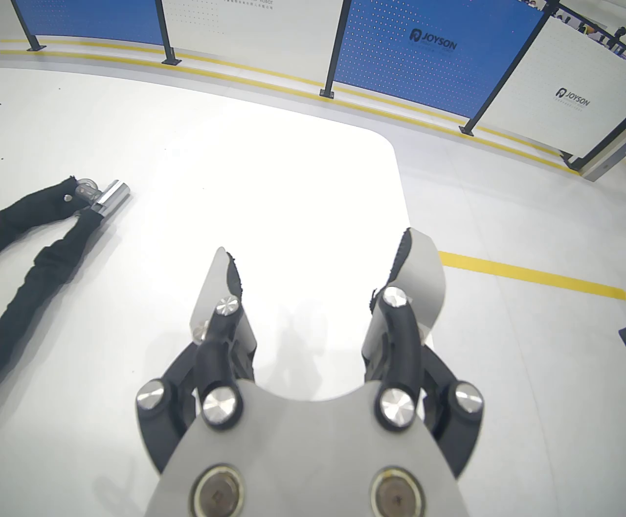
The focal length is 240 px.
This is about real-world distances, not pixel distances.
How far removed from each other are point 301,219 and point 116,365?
0.718 feet

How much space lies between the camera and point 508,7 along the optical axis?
4.883 feet

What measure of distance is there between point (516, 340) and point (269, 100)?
2378 millimetres

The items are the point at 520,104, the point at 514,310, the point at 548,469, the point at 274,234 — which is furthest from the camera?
the point at 520,104

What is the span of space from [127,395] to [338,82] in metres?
2.655

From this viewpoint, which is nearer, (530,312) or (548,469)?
(548,469)

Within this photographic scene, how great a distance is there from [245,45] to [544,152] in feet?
10.375

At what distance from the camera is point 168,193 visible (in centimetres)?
26.9

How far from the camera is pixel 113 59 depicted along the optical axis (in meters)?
1.931

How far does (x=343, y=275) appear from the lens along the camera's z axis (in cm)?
25.4

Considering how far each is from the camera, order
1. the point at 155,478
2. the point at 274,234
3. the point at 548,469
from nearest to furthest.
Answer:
the point at 155,478 < the point at 274,234 < the point at 548,469

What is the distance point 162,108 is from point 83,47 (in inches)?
121.66

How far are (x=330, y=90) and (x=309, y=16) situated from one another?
577mm

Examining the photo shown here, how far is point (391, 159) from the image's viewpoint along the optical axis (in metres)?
0.393

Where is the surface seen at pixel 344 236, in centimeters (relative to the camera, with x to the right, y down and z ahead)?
(3.9, -1.6, 28.3)

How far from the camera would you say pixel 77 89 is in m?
0.345

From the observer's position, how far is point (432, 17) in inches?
65.30

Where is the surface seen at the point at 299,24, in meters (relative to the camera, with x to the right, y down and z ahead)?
(-0.108, -1.829, 1.814)

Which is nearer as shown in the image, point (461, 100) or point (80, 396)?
point (80, 396)

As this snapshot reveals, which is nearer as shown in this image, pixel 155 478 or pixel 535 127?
pixel 155 478

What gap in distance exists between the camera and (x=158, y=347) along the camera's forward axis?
184 millimetres

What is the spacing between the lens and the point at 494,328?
1.151 m

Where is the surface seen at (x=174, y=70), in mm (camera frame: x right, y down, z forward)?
(-1219, -1581, 1969)
